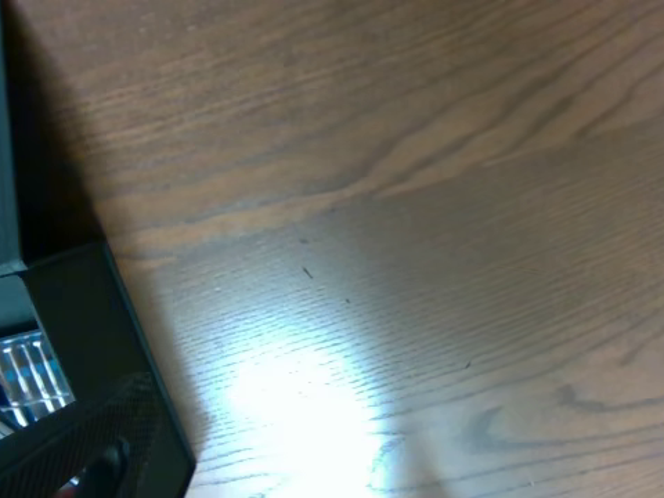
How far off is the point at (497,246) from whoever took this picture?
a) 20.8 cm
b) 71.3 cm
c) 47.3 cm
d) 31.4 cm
d)
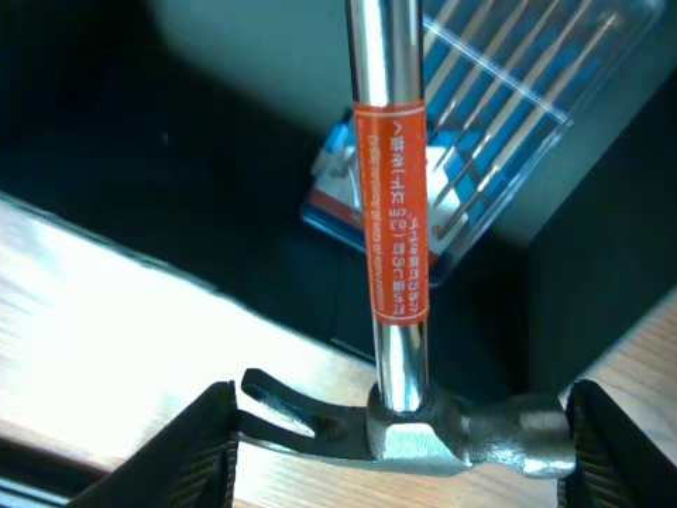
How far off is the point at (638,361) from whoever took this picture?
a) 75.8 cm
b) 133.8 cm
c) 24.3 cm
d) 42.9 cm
c)
